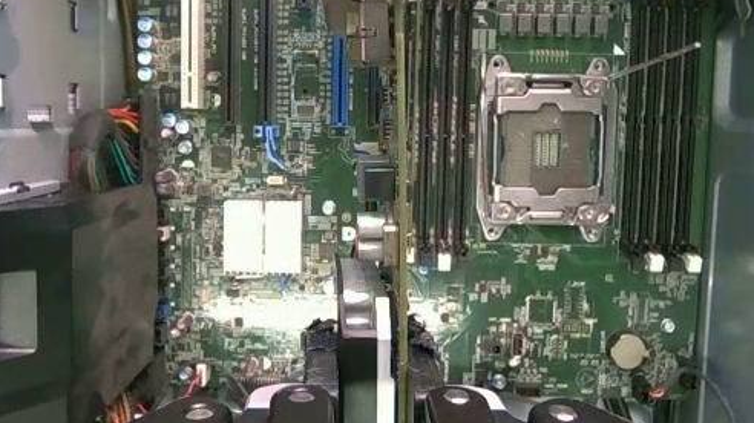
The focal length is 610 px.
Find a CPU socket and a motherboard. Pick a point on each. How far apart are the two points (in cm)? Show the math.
CPU socket: pixel (546, 131), depth ≈ 33.4 cm
Motherboard: pixel (560, 34), depth ≈ 33.1 cm
Offset across the image ≈ 5.3 cm
Depth offset = 33.4 − 33.1 = 0.3 cm
Total distance = √(offset across the image² + depth offset²) = √(5.3² + 0.3²) = 5.3 cm
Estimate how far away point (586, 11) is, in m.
0.331
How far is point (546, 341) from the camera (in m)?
0.345
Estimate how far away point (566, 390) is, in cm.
34.8
